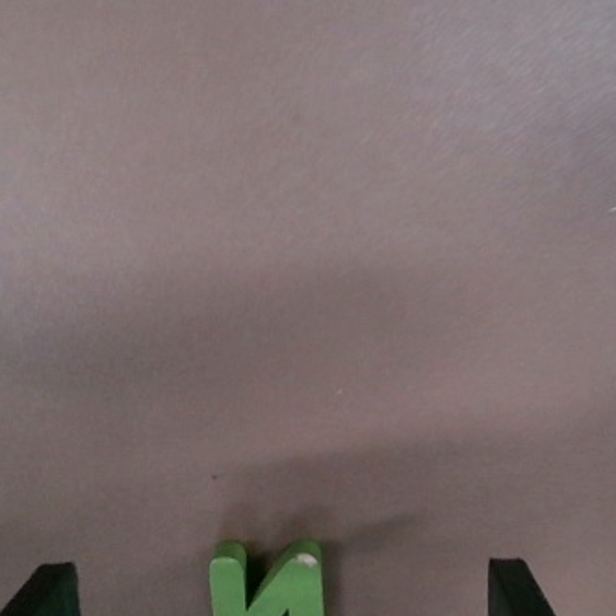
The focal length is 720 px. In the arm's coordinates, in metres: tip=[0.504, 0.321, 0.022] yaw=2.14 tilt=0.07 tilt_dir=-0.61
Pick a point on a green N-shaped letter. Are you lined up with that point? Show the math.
Green N-shaped letter: pixel (292, 590)
Where the gripper would land: (297, 521)
Offset right in the image ≈ 0.000 m
Offset up in the image ≈ -0.015 m
Image right, in the arm's axes = (cos(yaw), sin(yaw)) = (cos(2.14), sin(2.14)) = (-0.539, 0.842)
Image up, in the arm's axes = (-sin(yaw), cos(yaw)) = (-0.842, -0.539)
Move = offset right × image right + offset up × image up = 0.000 × (-0.539, 0.842) + (-0.015) × (-0.842, -0.539) = (0.013, 0.008) m
Goal = tip + move = (0.504, 0.321) + (0.013, 0.008) = (0.517, 0.329) m
Distance to move = √(0.013² + 0.008²) = 0.015 m
Lined up (within 0.02 m)? 0.015 < 0.02, so yes
